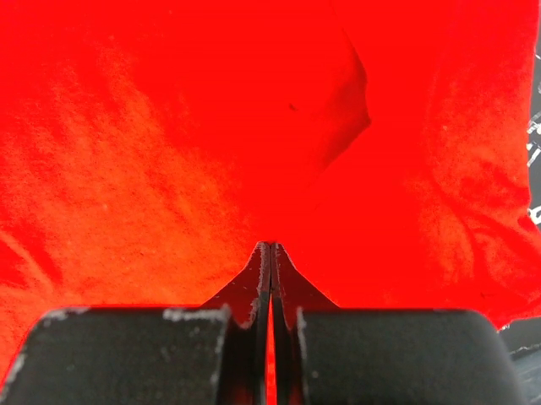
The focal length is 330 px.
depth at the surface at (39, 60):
14.1 cm.
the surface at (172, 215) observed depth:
18.7 cm.
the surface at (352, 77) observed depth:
17.0 cm.
